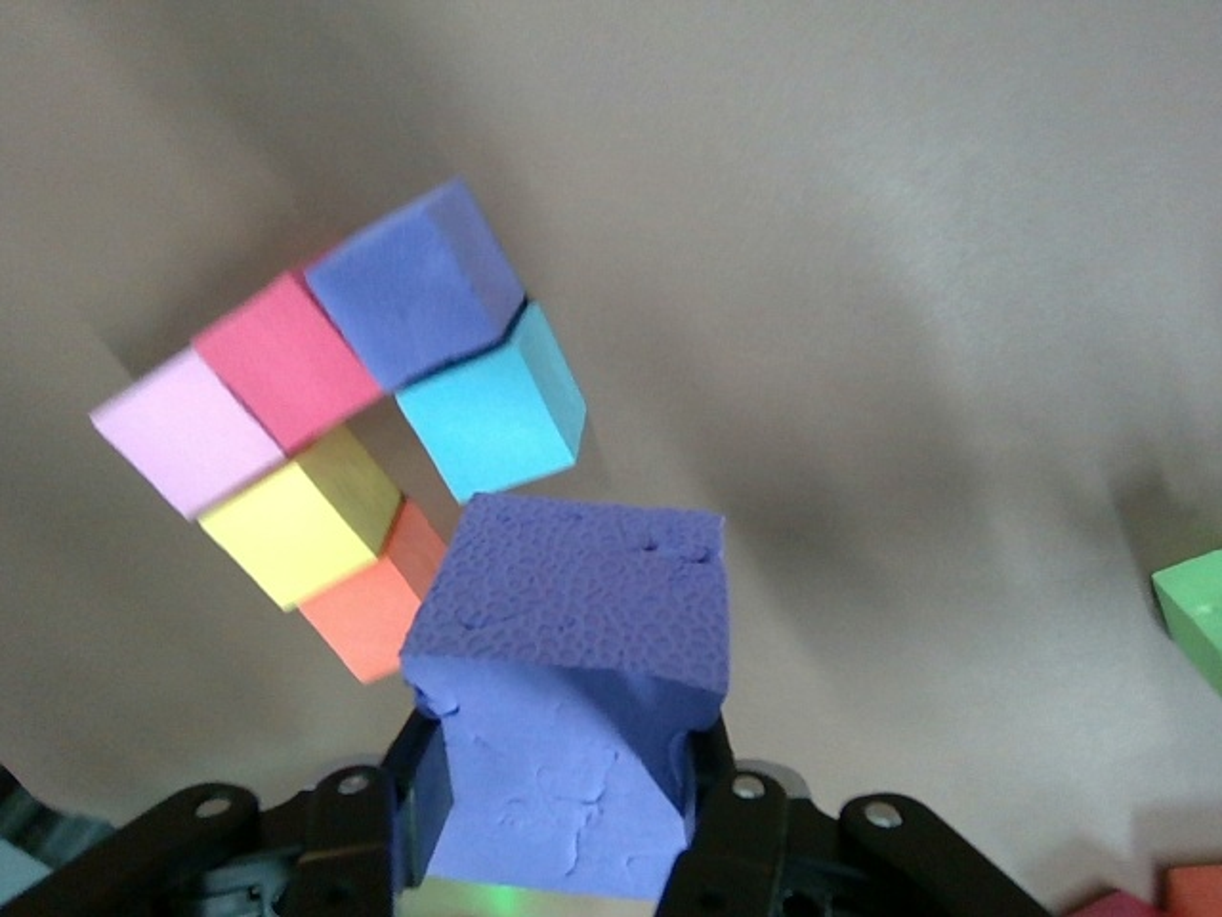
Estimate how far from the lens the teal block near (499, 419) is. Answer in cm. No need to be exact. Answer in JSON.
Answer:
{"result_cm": 32}
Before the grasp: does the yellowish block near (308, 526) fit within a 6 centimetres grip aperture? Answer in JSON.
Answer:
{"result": false}
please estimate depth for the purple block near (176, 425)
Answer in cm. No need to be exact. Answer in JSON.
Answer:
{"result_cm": 33}
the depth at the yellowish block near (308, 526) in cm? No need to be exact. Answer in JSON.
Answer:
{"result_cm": 35}
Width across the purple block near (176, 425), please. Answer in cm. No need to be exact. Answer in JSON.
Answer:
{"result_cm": 6}
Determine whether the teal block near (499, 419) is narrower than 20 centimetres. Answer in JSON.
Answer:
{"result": true}
